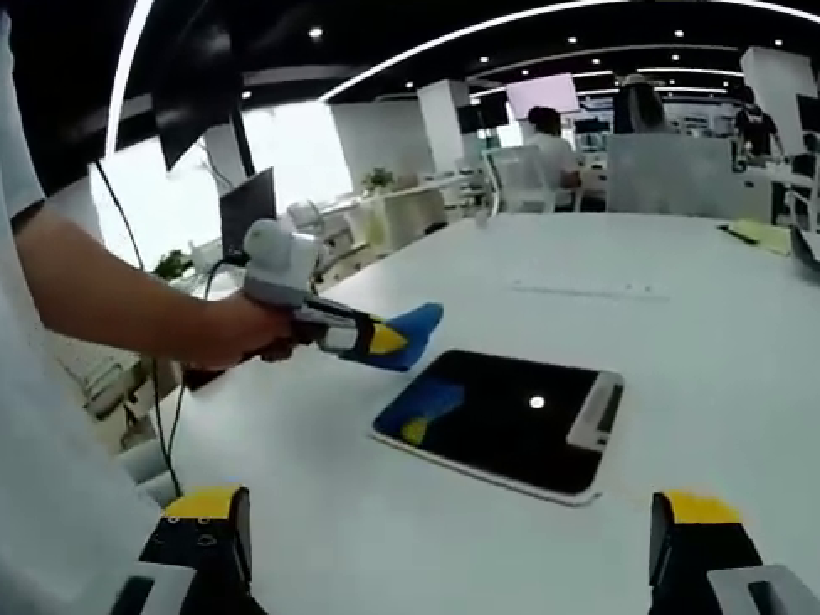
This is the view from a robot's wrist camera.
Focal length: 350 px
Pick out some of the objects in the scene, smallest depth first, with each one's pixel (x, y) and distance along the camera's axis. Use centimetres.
black tablet: [543, 431]; 29.9 cm
black computer monitor: [254, 199]; 79.6 cm
green potted plant: [173, 264]; 212.9 cm
white office chair: [518, 182]; 214.8 cm
black computer monitor: [489, 113]; 329.7 cm
white office chair: [306, 217]; 376.2 cm
green potted plant: [378, 180]; 413.5 cm
black computer monitor: [585, 125]; 491.1 cm

